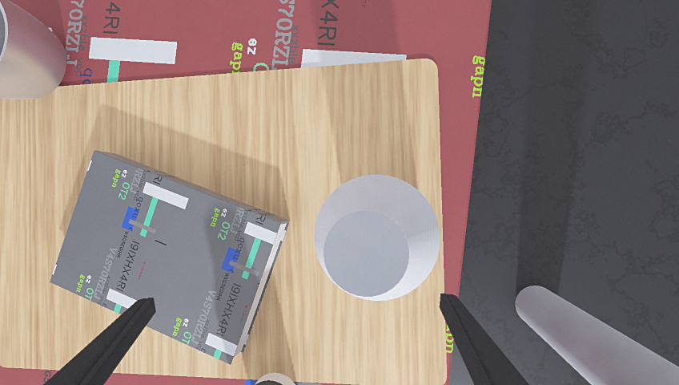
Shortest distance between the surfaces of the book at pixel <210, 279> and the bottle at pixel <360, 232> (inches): 2.1
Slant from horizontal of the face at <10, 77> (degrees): 88
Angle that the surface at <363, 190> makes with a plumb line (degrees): 25
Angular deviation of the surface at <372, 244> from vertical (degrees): 90
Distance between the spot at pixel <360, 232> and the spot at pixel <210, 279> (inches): 9.1
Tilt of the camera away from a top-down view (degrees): 9
